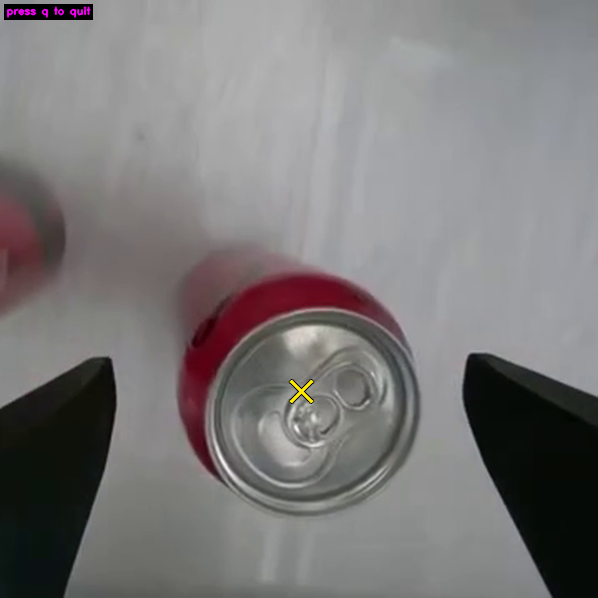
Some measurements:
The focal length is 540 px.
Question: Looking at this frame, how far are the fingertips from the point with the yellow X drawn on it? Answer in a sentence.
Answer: Distance from the fingertips to the point with the yellow X drawn on it: 0.6in.

